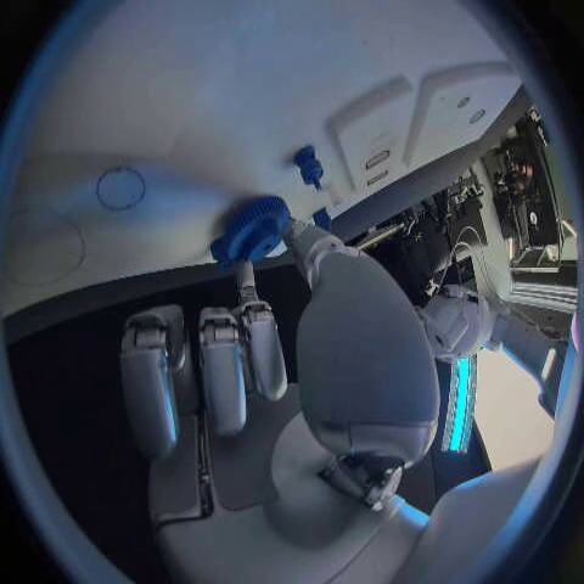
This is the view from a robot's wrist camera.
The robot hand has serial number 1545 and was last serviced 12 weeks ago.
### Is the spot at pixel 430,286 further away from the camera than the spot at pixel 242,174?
yes

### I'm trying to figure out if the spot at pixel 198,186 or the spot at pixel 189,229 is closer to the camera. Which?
the spot at pixel 198,186

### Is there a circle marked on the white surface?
Yes, there is.

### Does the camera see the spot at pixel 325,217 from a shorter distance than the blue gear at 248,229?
no

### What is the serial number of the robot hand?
The robot hand's serial number is 1545.

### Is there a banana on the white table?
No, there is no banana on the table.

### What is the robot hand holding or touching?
A blue gear

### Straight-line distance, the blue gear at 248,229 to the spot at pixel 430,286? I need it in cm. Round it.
240 cm

